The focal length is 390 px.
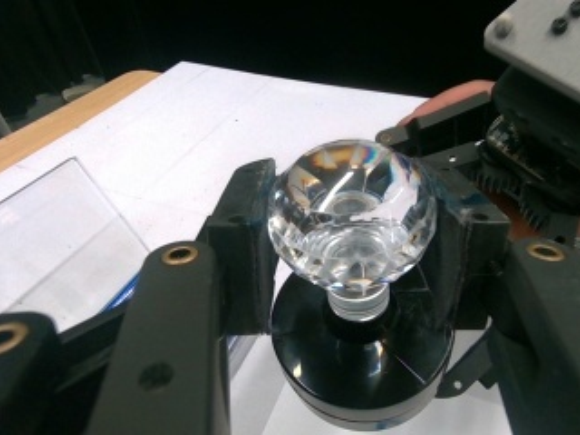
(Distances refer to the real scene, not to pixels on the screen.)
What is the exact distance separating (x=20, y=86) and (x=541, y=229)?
2.276 meters

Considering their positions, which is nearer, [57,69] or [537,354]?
[537,354]

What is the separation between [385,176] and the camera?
83 mm

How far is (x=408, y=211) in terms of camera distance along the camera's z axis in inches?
3.17

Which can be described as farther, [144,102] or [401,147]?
[144,102]

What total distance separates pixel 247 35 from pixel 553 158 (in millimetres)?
910

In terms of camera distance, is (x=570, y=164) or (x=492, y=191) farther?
(x=492, y=191)

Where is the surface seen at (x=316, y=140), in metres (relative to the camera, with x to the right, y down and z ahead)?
(0.029, -0.082, 0.418)

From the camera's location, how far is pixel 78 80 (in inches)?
85.78

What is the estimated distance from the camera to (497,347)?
76 millimetres

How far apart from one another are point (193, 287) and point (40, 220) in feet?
0.667

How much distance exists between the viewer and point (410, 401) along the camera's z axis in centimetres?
9.4

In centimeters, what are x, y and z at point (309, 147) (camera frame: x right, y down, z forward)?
(2.0, -7.2, 40.8)

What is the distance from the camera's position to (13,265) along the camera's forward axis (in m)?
0.225

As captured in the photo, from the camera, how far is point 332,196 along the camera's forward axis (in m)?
0.081

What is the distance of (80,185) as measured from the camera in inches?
9.75

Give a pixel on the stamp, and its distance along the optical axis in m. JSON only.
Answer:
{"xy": [350, 225], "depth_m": 0.078}

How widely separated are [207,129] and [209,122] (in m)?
0.016
